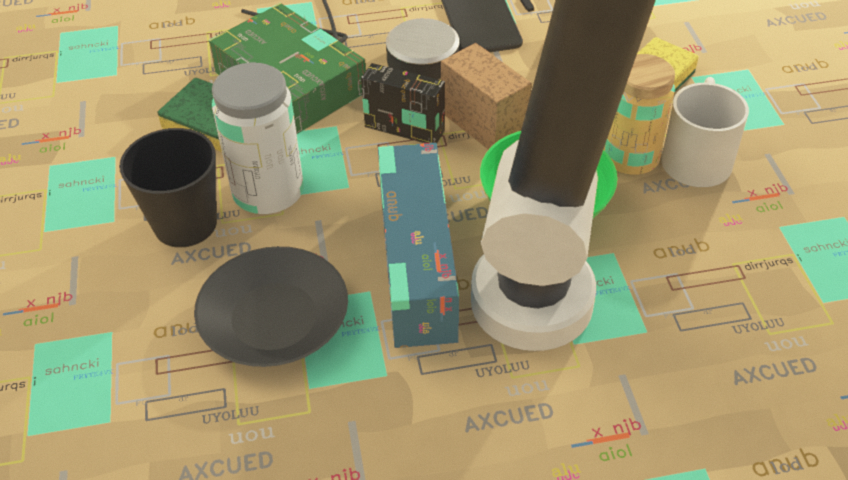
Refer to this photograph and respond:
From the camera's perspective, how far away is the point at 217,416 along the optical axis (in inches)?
34.58

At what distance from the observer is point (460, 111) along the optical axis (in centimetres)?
110.6

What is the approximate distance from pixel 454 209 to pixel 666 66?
9.97 inches

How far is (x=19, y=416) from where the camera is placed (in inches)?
34.71

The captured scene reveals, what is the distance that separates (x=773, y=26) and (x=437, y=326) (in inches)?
24.79

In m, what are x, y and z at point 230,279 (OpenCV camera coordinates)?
(-0.183, 0.037, 0.963)

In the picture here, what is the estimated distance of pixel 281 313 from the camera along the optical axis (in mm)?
948

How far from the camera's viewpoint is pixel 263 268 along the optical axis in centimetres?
97.5

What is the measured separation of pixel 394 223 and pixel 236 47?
0.35 metres

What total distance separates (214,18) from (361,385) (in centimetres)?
58.6

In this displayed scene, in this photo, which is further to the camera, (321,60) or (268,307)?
(321,60)

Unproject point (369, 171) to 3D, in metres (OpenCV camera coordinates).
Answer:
(-0.058, -0.073, 1.080)

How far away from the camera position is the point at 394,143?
1109mm

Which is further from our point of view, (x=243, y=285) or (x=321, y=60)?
(x=321, y=60)

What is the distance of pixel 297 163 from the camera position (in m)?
1.02

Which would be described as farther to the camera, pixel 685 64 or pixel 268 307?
pixel 685 64

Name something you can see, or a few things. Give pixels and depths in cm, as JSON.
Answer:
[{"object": "box", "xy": [484, 95], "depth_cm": 105.2}]

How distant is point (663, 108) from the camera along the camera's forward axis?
39.45 inches
